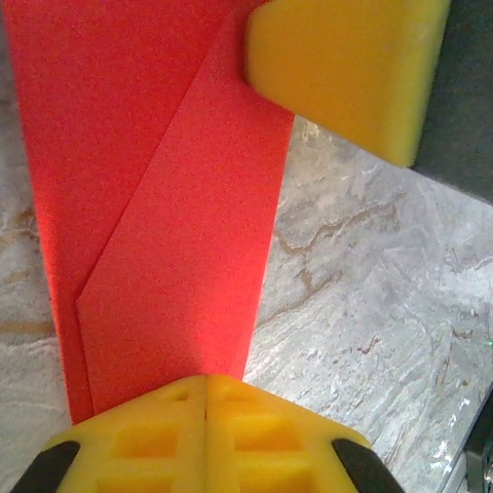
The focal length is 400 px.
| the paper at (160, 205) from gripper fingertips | 4.6 cm |
